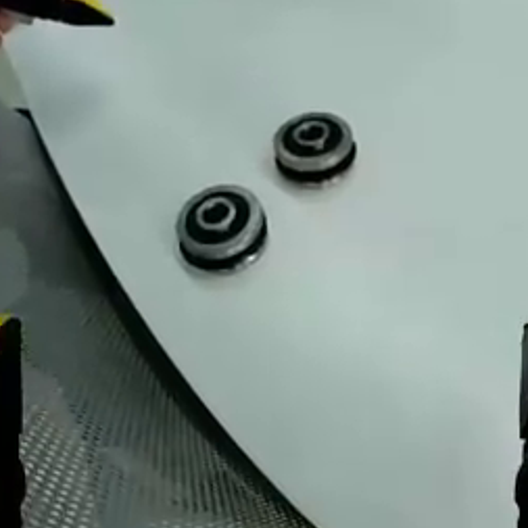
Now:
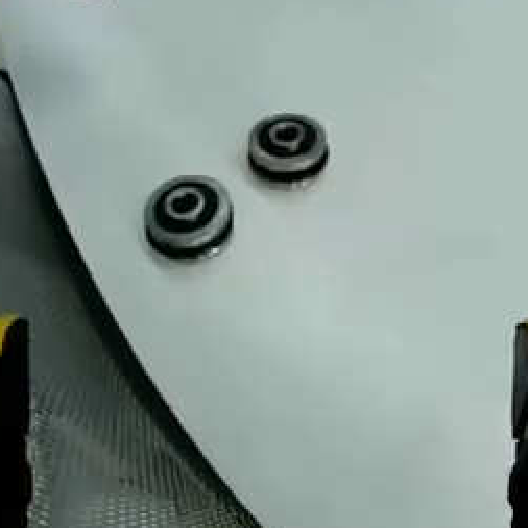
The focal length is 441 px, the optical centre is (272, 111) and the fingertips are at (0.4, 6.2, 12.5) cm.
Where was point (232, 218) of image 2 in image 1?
[265, 224]
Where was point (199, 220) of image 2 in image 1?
[231, 229]
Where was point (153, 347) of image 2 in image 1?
[196, 362]
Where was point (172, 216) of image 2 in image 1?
[204, 227]
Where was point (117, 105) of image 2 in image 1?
[139, 127]
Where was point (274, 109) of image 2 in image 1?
[296, 110]
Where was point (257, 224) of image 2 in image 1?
[289, 226]
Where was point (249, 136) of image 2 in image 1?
[274, 140]
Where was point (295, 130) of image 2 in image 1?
[319, 128]
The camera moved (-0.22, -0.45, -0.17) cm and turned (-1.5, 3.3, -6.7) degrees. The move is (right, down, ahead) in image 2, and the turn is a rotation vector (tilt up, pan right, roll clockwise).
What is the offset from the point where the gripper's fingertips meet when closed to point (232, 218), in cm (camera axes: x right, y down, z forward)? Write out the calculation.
Match in image 1: (265, 224)
Lens distortion: small
With the camera's turn undone = (265, 224) rotated by (1.5, -3.3, 6.7) degrees = (227, 209)
Disparity in y = 209 - 218 = -9 px, too small to triangulate
Depth by eye ≈ 21.6 cm
Right of the camera ≈ -2.0 cm
Down from the camera ≈ 5.4 cm
Offset = (right, down, depth) - fingertips = (-2.0, 5.4, 21.6) - (0.4, 6.2, 12.5) = (-2.4, -0.8, 9.1) cm
Is that point where the fingertips would close? no
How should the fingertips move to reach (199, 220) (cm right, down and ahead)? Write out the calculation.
Match in image 1: (231, 229)
Lens distortion: small
With the camera's turn undone = (231, 229) rotated by (1.5, -3.3, 6.7) degrees = (193, 211)
Disparity in y = 211 - 220 = -9 px, too small to triangulate
Depth by eye ≈ 19.6 cm
Right of the camera ≈ -3.4 cm
Down from the camera ≈ 5.0 cm
Offset = (right, down, depth) - fingertips = (-3.4, 5.0, 19.6) - (0.4, 6.2, 12.5) = (-3.8, -1.2, 7.1) cm
Is that point where the fingertips would close? no
